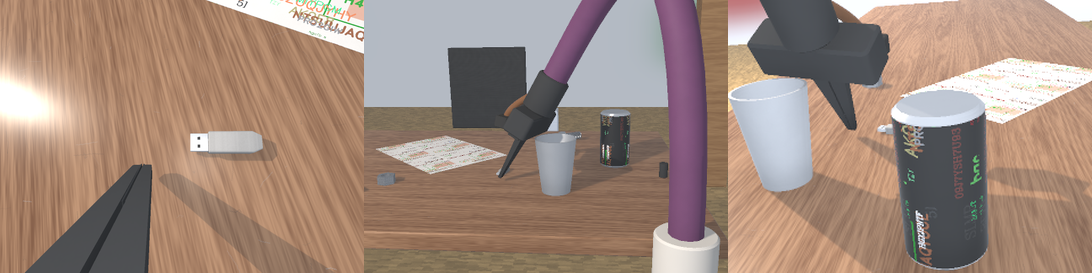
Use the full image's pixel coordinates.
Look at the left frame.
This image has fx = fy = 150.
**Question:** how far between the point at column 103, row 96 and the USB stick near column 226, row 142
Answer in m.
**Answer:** 0.102

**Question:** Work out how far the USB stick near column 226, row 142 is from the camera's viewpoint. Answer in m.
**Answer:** 0.096

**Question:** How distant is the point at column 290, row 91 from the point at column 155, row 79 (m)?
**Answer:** 0.101

